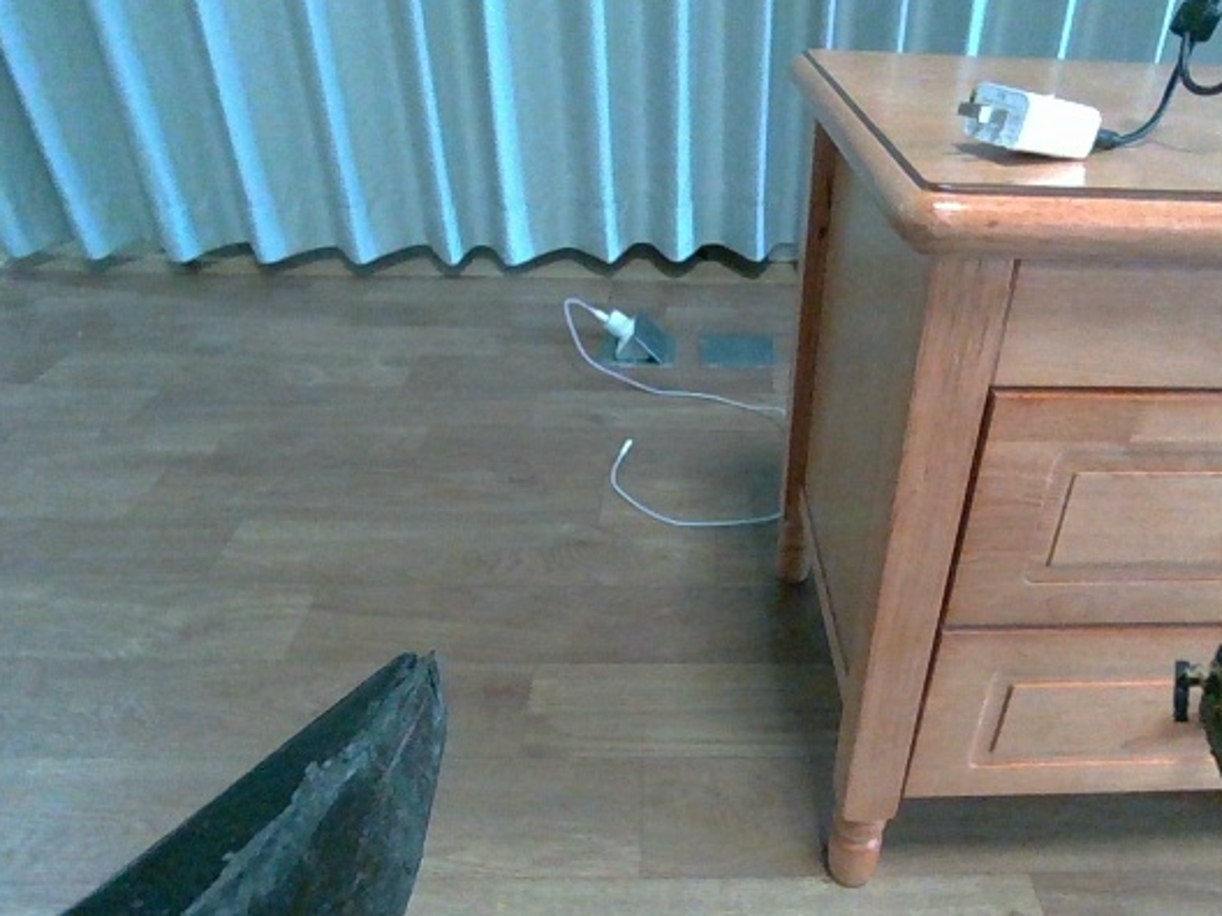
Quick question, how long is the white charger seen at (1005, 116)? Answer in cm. 6.3
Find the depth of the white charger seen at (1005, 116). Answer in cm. 39.7
